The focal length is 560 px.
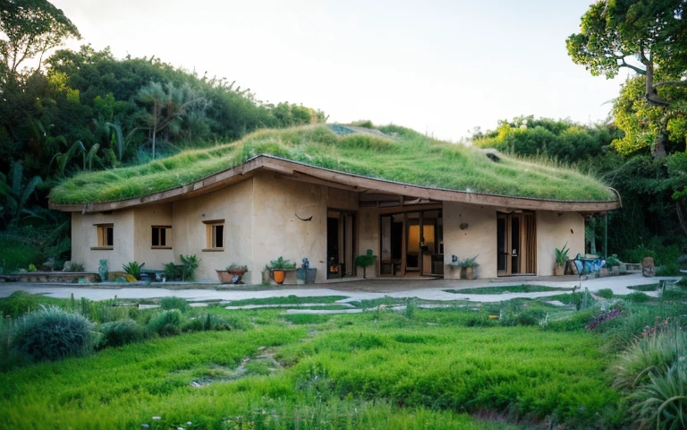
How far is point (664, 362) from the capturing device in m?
4.09

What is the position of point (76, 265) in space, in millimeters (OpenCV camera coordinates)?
(-8963, 1696, 18859)

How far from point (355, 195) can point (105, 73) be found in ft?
65.8

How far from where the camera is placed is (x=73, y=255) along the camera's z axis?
1942cm

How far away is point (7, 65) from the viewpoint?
1694cm

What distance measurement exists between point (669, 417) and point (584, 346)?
2.09 meters

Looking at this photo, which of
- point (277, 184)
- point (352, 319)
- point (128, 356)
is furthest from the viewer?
point (277, 184)

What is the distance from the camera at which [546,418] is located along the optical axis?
161 inches

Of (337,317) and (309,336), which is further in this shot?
(337,317)

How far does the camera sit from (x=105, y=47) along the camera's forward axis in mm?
34781

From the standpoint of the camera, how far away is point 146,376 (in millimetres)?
5023

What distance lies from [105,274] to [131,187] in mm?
2842

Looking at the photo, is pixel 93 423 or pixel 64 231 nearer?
pixel 93 423

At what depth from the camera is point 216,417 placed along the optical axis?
13.0ft

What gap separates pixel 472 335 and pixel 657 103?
10.1 meters

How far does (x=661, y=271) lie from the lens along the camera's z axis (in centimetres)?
1719

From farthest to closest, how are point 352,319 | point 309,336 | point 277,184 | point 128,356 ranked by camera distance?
point 277,184 → point 352,319 → point 309,336 → point 128,356

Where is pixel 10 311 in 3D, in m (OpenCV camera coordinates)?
(-4.46, 1.29, 7.52)

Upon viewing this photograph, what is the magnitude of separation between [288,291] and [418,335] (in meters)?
7.21

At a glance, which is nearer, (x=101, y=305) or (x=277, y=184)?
(x=101, y=305)

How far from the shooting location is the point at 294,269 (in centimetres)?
1584

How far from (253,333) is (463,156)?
16027mm

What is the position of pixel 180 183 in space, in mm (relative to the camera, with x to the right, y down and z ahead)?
(-4785, -931, 16469)
